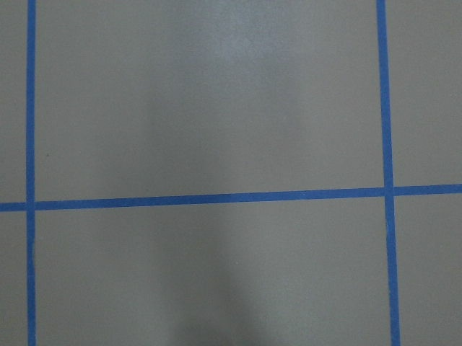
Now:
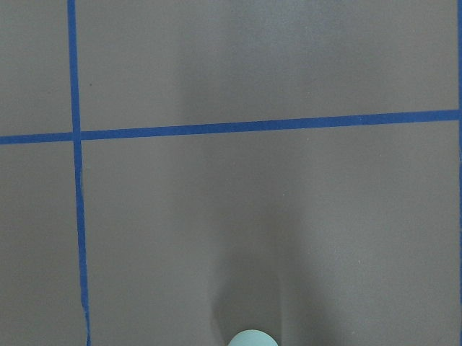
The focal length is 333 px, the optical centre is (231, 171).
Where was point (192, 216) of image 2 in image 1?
[149, 286]
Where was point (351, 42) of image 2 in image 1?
[294, 127]
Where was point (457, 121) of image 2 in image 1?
[383, 197]
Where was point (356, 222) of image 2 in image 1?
[303, 287]
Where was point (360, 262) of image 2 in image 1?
[307, 324]
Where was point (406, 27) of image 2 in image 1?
[339, 116]
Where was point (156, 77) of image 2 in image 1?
[114, 151]
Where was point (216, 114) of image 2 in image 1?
[173, 188]
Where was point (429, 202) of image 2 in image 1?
[363, 268]
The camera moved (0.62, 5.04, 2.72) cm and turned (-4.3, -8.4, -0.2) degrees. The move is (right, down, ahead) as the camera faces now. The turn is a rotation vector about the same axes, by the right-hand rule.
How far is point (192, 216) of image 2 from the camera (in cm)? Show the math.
Same point in image 1: (149, 286)
Lens distortion: small
Corrected for the turn = (149, 286) rotated by (4.3, 8.4, 0.2) degrees = (200, 256)
Disparity in y = 256 - 216 = 40 px
Pixels from centre = 256 - 171 = 85 px
Depth = (focal length * move down - pixels from centre * move ahead) / disparity = (333 * 5.04 - 85 * 2.72) / 40 = (1678.32 - 231.2) / 40 = 1447.12 / 40 = 36.2 cm
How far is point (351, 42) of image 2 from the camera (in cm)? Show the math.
Same point in image 1: (294, 127)
Lens distortion: small
Corrected for the turn = (294, 127) rotated by (4.3, 8.4, 0.2) degrees = (348, 99)
Disparity in y = 99 - 42 = 57 px
Pixels from centre = 99 - 171 = -72 px
Depth = (focal length * move down - pixels from centre * move ahead) / disparity = (333 * 5.04 - (-72) * 2.72) / 57 = (1678.32 - (-195.84)) / 57 = 1874.16 / 57 = 32.9 cm
